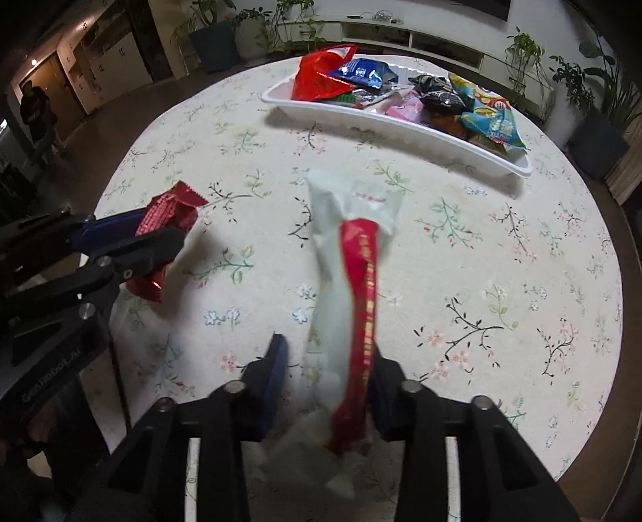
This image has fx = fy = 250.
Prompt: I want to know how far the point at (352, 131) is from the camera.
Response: 20.0 cm

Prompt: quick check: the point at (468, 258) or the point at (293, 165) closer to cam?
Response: the point at (468, 258)

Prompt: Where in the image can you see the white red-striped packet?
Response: (341, 281)

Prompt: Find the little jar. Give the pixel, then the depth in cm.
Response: no little jar in view

